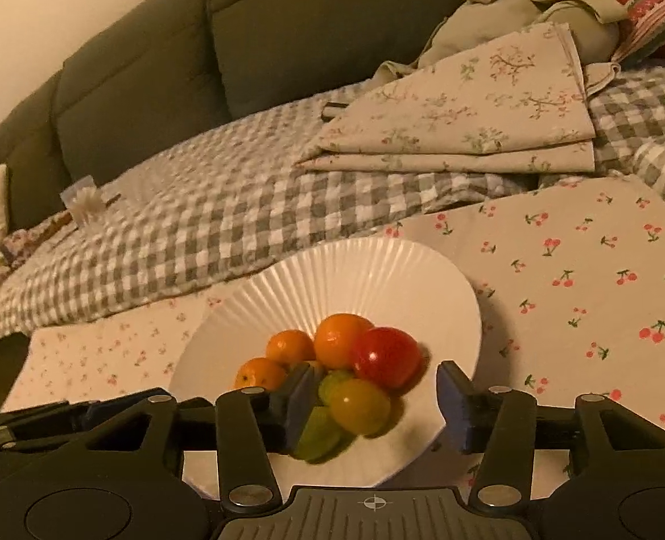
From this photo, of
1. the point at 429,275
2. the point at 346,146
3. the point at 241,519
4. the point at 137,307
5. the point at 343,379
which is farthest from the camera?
the point at 137,307

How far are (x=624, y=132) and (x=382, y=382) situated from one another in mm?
316

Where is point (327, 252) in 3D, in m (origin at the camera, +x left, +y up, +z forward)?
(0.004, 0.014, 0.337)

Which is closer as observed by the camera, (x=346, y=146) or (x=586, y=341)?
(x=586, y=341)

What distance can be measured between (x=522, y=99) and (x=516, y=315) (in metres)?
0.261

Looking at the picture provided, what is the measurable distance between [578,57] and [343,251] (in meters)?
0.339

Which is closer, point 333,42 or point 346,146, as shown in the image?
point 346,146

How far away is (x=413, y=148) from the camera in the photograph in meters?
0.385

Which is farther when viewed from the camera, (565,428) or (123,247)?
(123,247)

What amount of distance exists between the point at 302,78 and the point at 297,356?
70.7cm

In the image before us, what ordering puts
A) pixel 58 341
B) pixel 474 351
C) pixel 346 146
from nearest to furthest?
pixel 474 351
pixel 346 146
pixel 58 341

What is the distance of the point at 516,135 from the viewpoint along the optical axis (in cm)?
34.6

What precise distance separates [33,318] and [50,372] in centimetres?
15.2

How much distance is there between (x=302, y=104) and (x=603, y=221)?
25.29 inches

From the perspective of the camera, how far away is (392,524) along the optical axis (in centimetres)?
5.1

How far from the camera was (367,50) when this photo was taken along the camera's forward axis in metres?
0.748

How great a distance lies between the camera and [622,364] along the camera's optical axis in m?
0.186

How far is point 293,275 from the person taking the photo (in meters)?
0.342

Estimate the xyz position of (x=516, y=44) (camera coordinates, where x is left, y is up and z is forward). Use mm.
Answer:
(-207, 263, 407)

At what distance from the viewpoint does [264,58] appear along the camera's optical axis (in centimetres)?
83.2

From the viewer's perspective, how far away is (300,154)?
0.437m

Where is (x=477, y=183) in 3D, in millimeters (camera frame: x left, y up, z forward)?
(-123, 75, 342)

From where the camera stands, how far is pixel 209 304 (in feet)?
1.352
